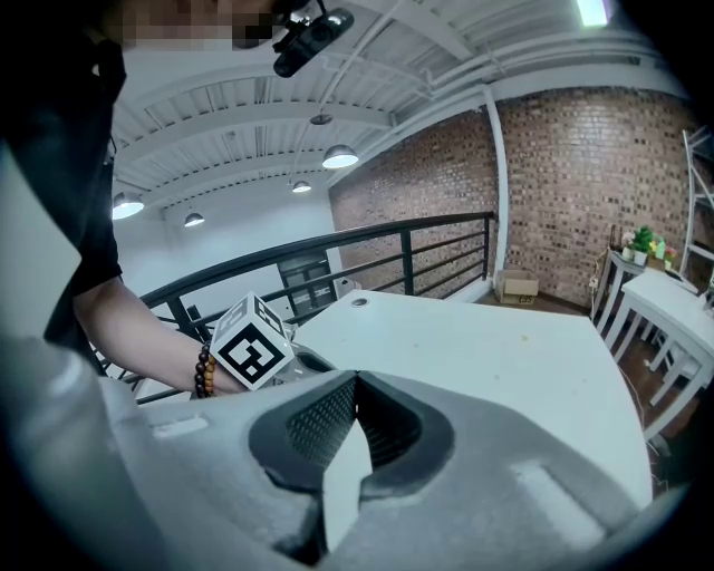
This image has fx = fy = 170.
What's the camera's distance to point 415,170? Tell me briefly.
Close to 2.47 meters.
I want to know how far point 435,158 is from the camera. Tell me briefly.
2.08 meters.
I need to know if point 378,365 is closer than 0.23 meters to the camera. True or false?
false
